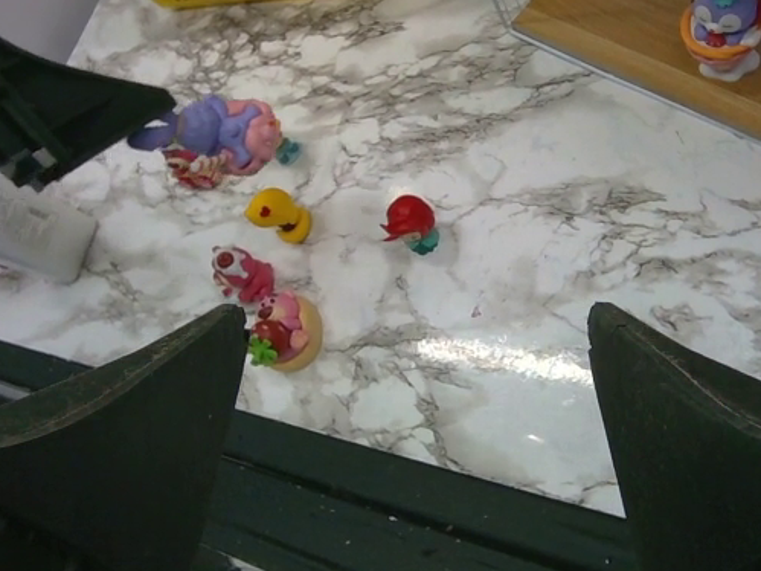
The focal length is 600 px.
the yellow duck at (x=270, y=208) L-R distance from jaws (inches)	5.1 to the left
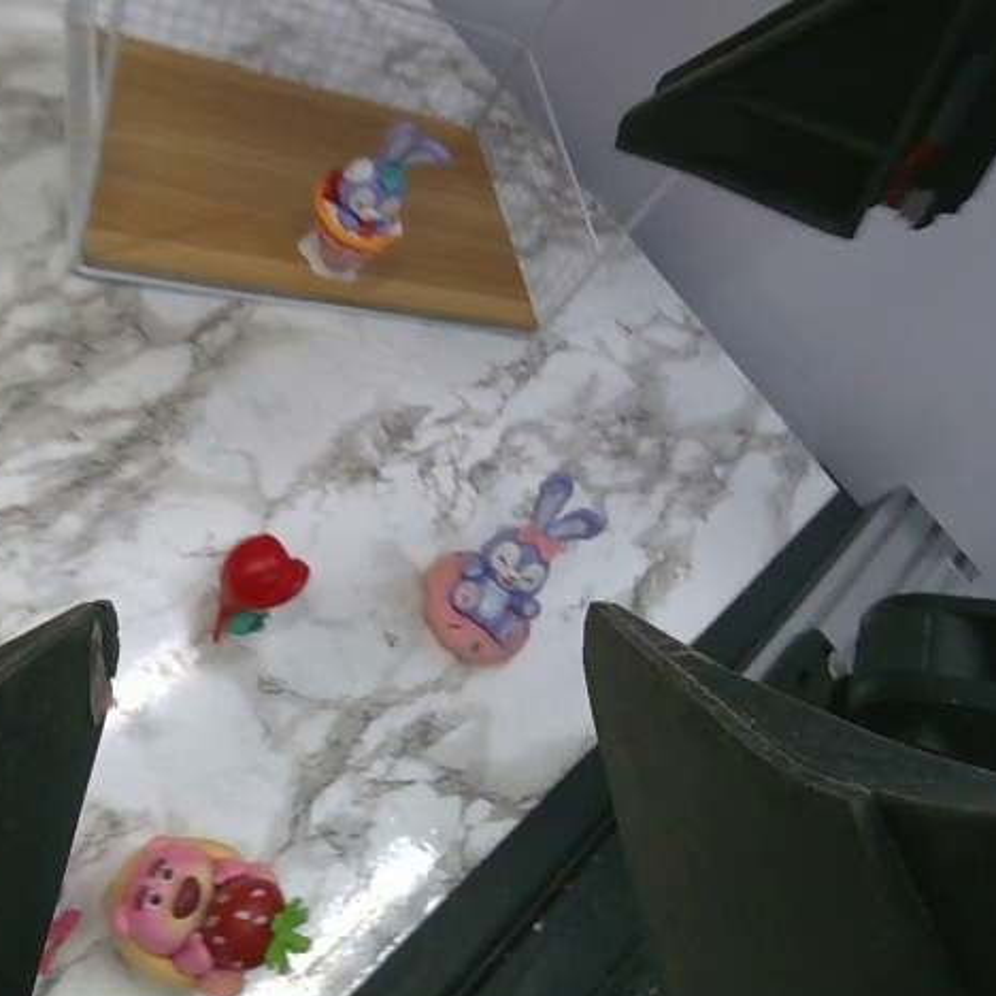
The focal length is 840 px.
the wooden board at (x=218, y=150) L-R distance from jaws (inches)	3.7 to the left
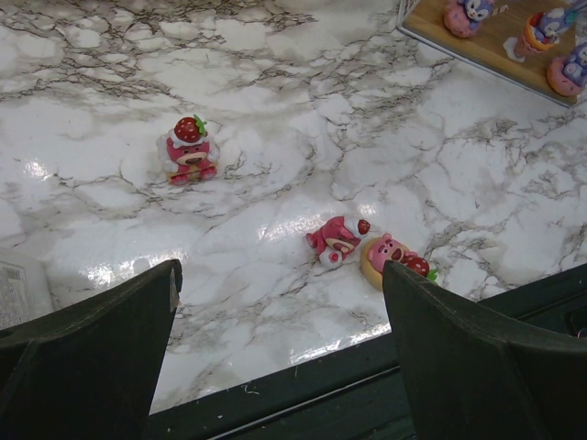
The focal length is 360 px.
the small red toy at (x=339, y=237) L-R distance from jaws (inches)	1.8 to the right
